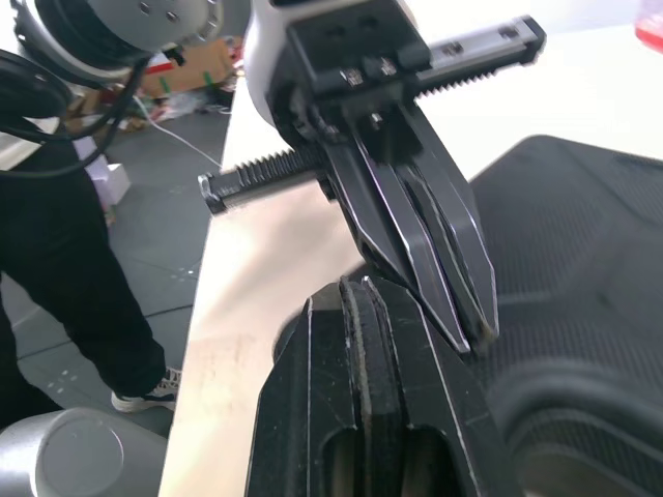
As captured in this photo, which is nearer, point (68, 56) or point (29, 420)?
point (68, 56)

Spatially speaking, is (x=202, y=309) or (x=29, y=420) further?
(x=29, y=420)

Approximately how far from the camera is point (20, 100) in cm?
23.0

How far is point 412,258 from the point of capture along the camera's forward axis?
106 mm

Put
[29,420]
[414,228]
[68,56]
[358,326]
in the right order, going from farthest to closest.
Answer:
[29,420], [68,56], [414,228], [358,326]

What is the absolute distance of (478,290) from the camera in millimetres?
104

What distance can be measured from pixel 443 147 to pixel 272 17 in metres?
0.068

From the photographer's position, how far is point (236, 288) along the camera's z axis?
24.6 centimetres

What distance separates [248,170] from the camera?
0.491 feet

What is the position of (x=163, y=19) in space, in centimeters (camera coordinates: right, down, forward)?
(-8.0, -10.9, 19.9)

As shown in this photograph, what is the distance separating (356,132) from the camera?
0.133 meters

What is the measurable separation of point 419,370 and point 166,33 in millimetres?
211

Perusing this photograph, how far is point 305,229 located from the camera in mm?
285

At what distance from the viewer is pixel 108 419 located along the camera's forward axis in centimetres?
32.3

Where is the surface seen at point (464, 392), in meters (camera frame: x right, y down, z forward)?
(0.020, 0.022, 0.061)

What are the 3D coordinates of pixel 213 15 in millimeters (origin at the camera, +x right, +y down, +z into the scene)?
(-59, -117, 210)

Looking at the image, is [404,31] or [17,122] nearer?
[404,31]

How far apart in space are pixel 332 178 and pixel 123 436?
0.304 metres

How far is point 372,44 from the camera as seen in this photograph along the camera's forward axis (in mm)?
129

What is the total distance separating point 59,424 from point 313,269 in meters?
0.220

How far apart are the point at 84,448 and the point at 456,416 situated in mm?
334

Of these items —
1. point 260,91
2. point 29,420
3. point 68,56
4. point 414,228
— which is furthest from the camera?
point 29,420

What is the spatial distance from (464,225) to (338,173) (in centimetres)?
4.1
